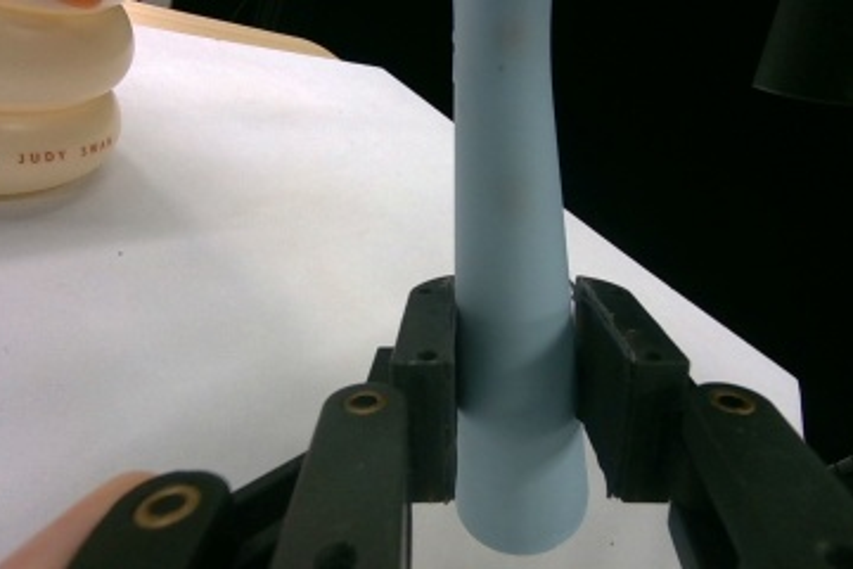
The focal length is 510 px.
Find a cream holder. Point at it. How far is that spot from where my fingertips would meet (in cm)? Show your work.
Where the fingertips would meet: at (520, 314), depth ≈ 11.2 cm
Cream holder: at (39, 148), depth ≈ 16.6 cm
Ahead = object depth - fingertip depth = 16.6 - 11.2 = 5.4 cm
Right of the fingertips ≈ -15.1 cm
Down from the fingertips ≈ -5.1 cm
Distance = sqrt(ahead^2 + right^2 + down^2) = sqrt(5.4^2 + (-15.1)^2 + (-5.1)^2) = 16.8 cm
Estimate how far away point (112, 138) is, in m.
0.196
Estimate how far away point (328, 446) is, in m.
0.061
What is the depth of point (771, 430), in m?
0.064
